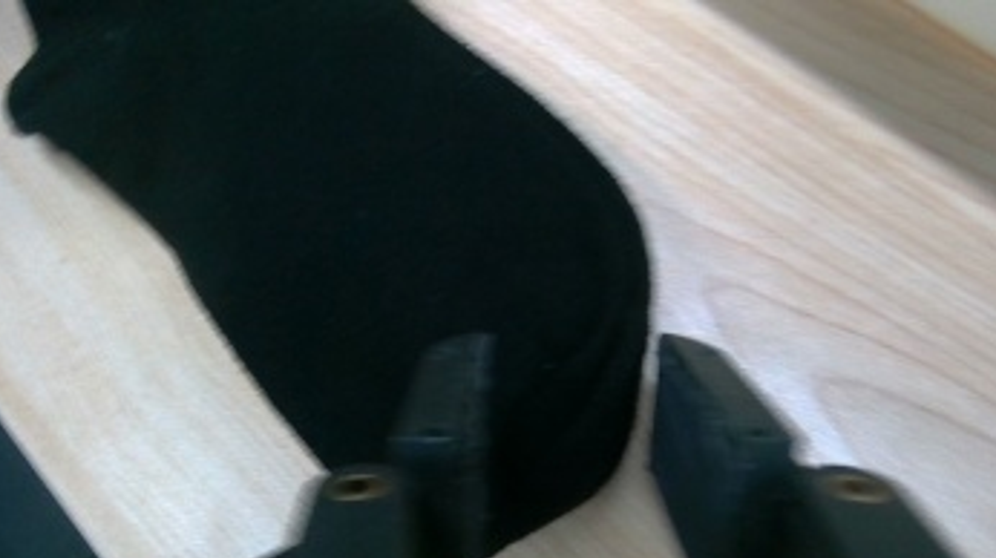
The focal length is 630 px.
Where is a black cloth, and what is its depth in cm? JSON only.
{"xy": [384, 208], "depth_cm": 12.9}
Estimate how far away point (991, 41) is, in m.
0.122
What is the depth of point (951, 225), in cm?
12.3
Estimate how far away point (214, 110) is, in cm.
14.8
